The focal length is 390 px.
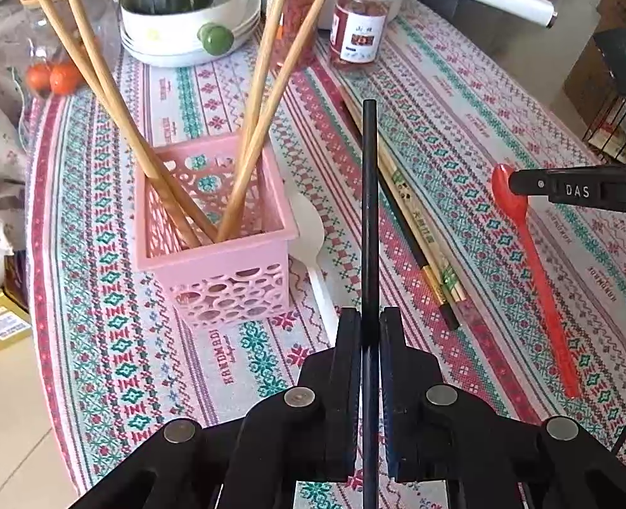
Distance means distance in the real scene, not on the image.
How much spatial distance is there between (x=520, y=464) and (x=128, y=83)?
1.544 ft

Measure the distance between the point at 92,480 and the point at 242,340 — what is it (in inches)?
5.92

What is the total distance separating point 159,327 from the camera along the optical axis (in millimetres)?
255

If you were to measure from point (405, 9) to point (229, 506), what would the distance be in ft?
2.150

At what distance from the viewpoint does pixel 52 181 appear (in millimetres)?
305

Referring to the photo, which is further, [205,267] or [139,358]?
[139,358]

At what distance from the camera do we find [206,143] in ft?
0.678

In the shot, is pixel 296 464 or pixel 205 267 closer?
pixel 296 464

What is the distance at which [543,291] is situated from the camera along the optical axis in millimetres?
276

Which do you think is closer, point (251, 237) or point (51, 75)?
point (251, 237)

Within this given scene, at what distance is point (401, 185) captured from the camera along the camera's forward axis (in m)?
0.326

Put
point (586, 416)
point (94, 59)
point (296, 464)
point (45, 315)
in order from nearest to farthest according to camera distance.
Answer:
point (296, 464), point (94, 59), point (586, 416), point (45, 315)

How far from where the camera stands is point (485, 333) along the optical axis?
0.262 meters

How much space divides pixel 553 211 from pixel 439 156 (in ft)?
0.420

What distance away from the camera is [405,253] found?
0.973 ft

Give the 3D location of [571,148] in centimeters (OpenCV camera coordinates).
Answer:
(30.5, -12.3, 37.7)

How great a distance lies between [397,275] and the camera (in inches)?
11.28

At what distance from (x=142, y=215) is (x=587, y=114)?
1265 mm

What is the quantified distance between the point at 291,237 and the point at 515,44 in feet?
4.990

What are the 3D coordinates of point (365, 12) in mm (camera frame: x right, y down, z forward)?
(45, -241, 333)

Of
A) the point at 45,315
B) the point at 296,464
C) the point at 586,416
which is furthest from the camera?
the point at 45,315

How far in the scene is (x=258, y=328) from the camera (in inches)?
10.26

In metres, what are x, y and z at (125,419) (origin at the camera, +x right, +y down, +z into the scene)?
(-0.126, 0.109, 0.220)
